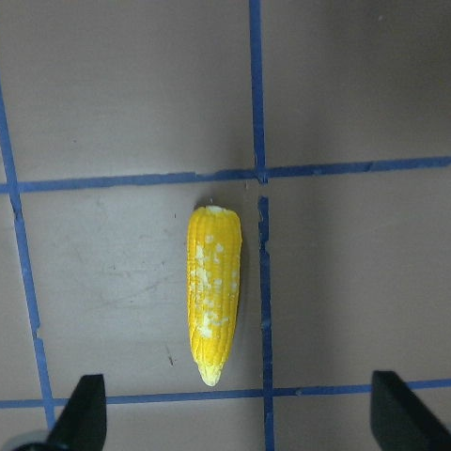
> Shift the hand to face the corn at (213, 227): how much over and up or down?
0.1 cm left, 3.4 cm up
